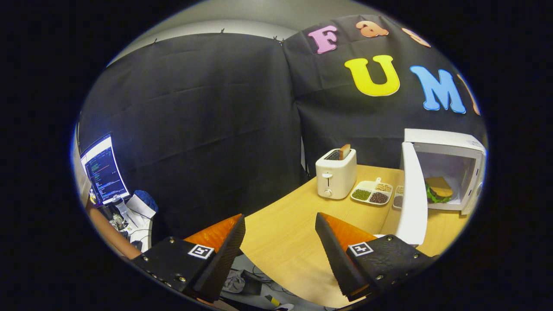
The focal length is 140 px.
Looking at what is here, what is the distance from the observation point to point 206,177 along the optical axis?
0.683 meters

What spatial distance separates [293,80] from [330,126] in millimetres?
533

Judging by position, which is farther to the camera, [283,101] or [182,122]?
[283,101]

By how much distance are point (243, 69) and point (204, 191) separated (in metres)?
0.878

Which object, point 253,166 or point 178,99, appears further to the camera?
point 253,166

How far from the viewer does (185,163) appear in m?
0.607

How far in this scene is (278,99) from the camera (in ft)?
2.887

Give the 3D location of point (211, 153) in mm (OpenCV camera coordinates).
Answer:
(-363, -46, 683)

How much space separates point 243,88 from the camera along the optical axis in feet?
2.373

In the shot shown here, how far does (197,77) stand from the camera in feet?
1.787

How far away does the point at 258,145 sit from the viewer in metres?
0.845

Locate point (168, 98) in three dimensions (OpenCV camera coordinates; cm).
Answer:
(-56.9, -36.5, 47.9)

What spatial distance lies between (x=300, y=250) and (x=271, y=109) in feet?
2.847

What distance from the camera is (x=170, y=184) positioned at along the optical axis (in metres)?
0.563

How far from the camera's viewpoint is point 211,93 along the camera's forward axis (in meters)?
0.620

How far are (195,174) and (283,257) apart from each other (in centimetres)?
61.4

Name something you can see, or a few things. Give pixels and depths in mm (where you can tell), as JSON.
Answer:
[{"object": "white toaster", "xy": [335, 175], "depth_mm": 447}, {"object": "wooden counter", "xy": [285, 233], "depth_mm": 365}, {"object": "food", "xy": [438, 189]}, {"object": "bright computer screen", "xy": [103, 170]}, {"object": "small white tray", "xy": [372, 192], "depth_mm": 443}, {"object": "white microwave", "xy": [449, 173]}]

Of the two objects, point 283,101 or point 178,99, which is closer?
point 178,99
